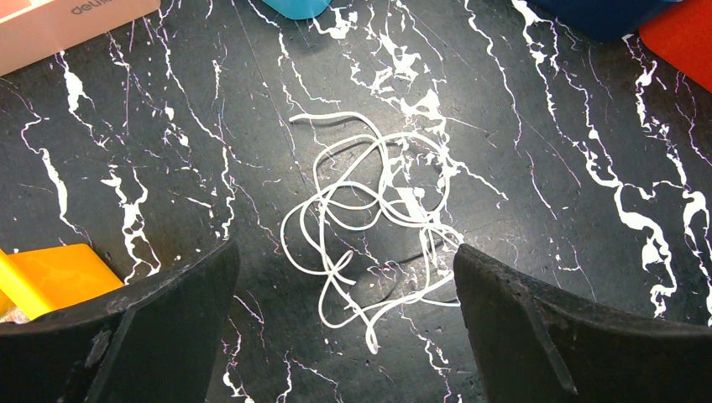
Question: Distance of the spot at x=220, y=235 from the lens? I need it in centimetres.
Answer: 25.4 centimeters.

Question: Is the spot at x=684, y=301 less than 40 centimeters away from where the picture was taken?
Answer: Yes.

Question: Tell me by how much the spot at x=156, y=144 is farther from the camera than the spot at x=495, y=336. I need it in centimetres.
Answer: 14.7 centimeters.

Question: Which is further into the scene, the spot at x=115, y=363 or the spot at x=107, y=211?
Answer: The spot at x=107, y=211.

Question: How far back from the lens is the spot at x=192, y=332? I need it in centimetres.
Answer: 10.6 centimeters.

